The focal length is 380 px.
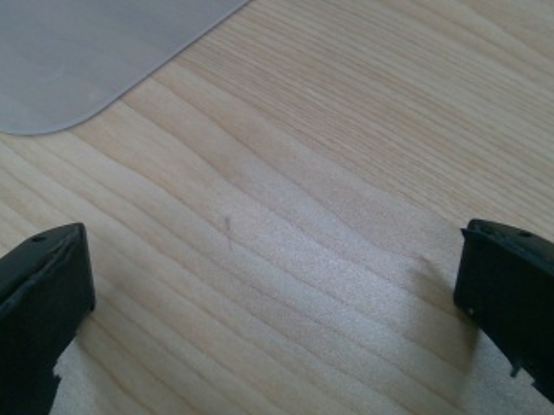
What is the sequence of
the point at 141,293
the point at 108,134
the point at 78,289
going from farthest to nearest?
the point at 108,134 → the point at 141,293 → the point at 78,289

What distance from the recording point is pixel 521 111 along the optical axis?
13.2 cm

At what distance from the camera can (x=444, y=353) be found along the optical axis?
0.094m

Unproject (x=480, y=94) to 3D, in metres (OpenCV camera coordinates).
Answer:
(0.069, -0.039, 0.134)

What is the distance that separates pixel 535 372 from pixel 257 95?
101 millimetres

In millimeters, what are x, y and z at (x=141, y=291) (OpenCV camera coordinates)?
(-35, 21, 93)

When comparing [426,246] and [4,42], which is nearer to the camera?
[426,246]

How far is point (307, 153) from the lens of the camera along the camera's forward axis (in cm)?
11.7

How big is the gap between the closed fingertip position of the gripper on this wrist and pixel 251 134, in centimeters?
3.1

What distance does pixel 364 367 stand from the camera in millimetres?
91

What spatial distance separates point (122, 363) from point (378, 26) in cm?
14.3

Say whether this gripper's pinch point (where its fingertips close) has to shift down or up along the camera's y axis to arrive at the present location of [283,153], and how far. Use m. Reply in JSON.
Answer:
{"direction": "up", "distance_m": 0.023}

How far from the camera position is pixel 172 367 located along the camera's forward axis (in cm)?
8.6

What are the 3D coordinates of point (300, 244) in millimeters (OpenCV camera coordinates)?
(6, 10, 103)

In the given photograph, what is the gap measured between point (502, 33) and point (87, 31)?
0.157 metres

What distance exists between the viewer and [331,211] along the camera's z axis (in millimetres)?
109

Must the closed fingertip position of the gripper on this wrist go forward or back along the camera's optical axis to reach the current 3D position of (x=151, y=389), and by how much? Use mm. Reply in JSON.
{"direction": "back", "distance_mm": 29}

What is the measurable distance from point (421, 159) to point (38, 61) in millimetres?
134

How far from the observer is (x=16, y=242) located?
0.095 m

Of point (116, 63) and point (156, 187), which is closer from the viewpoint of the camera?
point (156, 187)

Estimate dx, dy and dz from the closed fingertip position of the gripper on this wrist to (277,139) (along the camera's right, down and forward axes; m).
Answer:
(0.002, -0.028, 0.006)

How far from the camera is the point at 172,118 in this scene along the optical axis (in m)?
0.119

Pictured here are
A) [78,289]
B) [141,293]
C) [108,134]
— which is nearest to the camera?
[78,289]

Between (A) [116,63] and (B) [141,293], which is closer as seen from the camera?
(B) [141,293]

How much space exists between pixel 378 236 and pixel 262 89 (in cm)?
6.2

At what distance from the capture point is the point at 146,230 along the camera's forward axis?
0.331 feet
